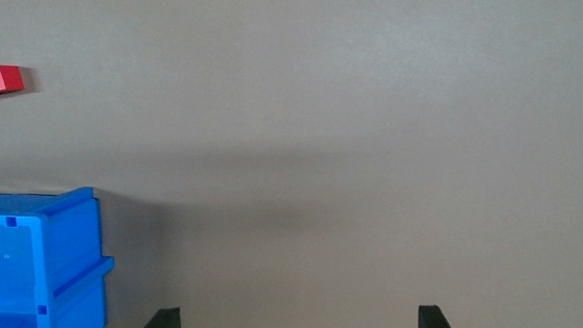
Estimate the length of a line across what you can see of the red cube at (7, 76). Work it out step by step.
Actual size ≈ 3.8 cm
Edge pixels: (7, 66), (7, 92)
Size in pixels = 92 - 66 = 26 px
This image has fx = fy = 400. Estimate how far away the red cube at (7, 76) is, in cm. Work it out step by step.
Depth = focal length × actual size / size in pixels = 400 × 3.8 / 26 = 58.5 cm
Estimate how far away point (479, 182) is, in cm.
60.2
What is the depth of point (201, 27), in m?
0.579
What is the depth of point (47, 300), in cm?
50.8
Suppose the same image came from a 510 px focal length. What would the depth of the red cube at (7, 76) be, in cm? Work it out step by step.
Depth = focal length × actual size / size in pixels = 510 × 3.8 / 26 = 74.5 cm
